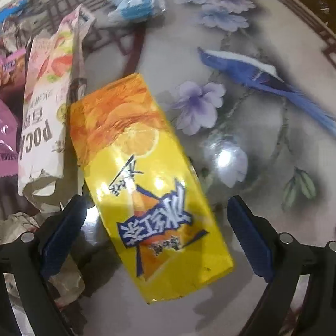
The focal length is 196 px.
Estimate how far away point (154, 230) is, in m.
0.095
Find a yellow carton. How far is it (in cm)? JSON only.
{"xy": [144, 180], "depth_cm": 10.1}
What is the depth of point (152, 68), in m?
0.161
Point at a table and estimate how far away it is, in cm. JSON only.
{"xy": [299, 154], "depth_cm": 12.9}
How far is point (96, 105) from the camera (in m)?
0.112
